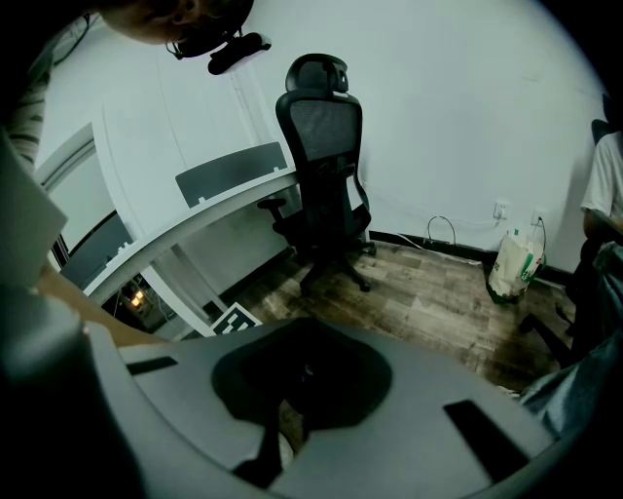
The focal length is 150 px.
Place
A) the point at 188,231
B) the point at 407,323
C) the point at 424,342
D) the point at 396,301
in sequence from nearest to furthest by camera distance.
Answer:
the point at 188,231 < the point at 424,342 < the point at 407,323 < the point at 396,301

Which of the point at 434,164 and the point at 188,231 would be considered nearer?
the point at 188,231

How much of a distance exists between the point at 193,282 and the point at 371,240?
5.009 feet

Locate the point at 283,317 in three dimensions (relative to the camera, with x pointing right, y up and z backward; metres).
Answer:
(-0.164, -0.452, -0.876)

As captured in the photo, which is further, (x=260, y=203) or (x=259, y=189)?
(x=260, y=203)

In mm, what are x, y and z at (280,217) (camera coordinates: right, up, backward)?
(-163, 161, -817)

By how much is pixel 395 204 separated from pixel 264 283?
1.224 m

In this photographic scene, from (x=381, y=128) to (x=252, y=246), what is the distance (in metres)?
1.301

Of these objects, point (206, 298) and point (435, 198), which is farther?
point (206, 298)

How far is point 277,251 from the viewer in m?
1.416

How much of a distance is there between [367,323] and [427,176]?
91.1 centimetres

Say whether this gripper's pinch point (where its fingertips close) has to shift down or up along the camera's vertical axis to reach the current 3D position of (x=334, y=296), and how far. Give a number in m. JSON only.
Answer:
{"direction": "down", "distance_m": 0.268}

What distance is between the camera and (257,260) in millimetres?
1286

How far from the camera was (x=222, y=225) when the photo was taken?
1033 millimetres

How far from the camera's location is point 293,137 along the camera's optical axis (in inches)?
17.40

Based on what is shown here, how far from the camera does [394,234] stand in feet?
3.539

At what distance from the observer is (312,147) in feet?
1.704

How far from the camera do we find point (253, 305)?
1.038m

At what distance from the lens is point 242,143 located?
3.207 feet

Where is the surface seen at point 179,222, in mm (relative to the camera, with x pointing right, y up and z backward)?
(-390, 71, -354)

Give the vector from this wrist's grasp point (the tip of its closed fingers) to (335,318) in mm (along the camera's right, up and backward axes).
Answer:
(151, -349, -661)

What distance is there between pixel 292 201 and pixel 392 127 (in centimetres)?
97.0

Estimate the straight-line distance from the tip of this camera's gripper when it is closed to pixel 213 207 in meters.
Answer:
0.474

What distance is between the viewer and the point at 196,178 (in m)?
0.747

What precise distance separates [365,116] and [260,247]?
1289 millimetres

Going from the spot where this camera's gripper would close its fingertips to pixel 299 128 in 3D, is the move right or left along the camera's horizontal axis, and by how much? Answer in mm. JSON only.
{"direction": "left", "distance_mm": 29}

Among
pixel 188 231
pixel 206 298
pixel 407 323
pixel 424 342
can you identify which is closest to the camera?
pixel 188 231
